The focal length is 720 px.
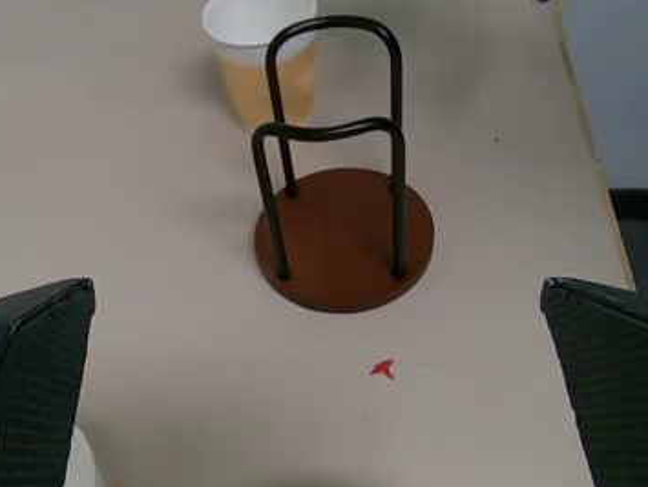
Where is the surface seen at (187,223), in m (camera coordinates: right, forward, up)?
(-0.085, 0.439, 0.012)

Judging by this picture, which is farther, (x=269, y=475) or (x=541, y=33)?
(x=541, y=33)

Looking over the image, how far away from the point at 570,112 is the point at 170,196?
10.26 inches

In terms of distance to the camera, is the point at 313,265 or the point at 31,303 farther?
the point at 313,265

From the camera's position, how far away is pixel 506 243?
1.368 feet

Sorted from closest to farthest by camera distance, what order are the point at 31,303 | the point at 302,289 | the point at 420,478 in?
the point at 31,303
the point at 420,478
the point at 302,289

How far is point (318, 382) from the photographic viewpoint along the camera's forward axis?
0.369 m

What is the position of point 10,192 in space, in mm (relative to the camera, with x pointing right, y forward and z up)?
(-214, 470, 35)

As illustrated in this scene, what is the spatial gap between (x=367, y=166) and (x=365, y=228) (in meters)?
0.054

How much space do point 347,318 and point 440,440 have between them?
0.081 meters

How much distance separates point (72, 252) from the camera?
43.2cm

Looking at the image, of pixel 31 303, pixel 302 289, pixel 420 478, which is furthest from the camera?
pixel 302 289

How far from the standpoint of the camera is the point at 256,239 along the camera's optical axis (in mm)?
421

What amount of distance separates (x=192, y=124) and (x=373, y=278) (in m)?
0.179

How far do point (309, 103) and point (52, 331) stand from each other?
1.341ft

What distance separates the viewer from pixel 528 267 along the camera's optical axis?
0.406 meters

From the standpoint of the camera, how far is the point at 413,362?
0.374 metres

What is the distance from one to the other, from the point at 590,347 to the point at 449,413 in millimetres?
270

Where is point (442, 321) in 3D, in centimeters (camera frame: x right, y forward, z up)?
(6.1, 38.8, -4.1)

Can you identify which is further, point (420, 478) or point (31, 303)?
point (420, 478)

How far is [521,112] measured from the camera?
0.481 metres

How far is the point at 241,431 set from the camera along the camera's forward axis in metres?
0.354

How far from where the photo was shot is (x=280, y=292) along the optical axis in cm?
40.2
